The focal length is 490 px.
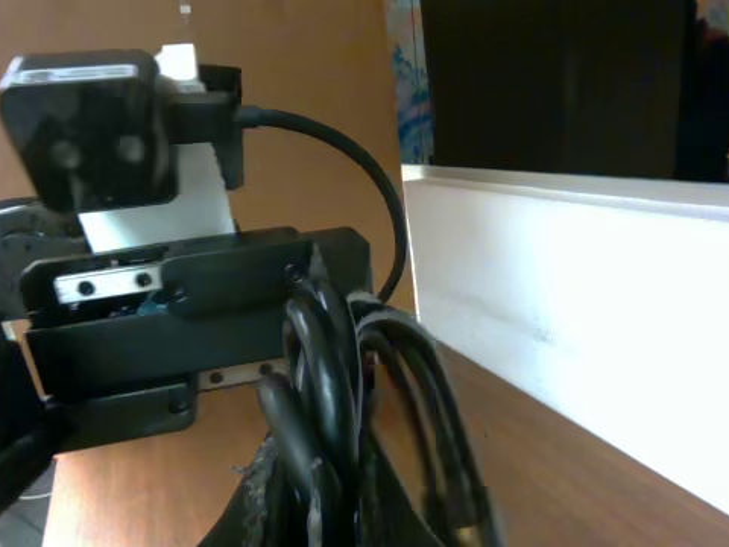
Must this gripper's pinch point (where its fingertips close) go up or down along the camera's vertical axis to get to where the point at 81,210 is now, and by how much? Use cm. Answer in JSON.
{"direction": "up", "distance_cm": 5.5}

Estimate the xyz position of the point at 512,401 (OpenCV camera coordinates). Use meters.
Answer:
(0.264, 0.231, 0.903)

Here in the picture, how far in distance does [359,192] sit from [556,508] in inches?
25.59

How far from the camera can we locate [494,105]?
1.091 m

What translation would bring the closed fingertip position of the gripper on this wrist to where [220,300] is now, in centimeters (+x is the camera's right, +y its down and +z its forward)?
(-4.5, -2.5, 7.7)

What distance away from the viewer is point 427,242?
1.120 meters

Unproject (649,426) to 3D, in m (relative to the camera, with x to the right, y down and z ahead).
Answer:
(0.394, 0.212, 0.705)

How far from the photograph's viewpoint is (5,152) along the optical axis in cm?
76.6

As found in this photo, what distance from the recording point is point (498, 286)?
3.050ft

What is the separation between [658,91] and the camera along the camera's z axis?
130.3cm

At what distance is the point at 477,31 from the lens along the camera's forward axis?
40.57 inches

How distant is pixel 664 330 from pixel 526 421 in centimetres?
28.1

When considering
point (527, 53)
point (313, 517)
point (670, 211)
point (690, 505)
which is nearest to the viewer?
point (313, 517)

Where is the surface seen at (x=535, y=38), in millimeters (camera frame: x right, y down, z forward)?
(372, -514, 1097)

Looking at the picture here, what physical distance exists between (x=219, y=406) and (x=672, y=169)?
133.4cm

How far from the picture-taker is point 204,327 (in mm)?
179

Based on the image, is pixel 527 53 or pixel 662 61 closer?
pixel 527 53

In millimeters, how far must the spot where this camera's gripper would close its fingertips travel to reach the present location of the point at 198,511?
727

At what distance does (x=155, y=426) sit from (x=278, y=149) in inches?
31.61

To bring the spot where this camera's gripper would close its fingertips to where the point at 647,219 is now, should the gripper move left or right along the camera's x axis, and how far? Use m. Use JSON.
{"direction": "right", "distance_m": 0.360}

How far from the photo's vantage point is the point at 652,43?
1253 millimetres

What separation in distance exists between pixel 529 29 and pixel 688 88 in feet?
1.756

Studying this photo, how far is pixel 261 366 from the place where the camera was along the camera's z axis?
0.638 feet

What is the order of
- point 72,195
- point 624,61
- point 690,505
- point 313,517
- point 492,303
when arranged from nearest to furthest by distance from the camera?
point 313,517 → point 72,195 → point 690,505 → point 492,303 → point 624,61

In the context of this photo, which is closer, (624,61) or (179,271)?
(179,271)

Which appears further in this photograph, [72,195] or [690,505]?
[690,505]

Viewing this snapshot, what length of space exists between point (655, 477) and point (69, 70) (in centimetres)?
81.8
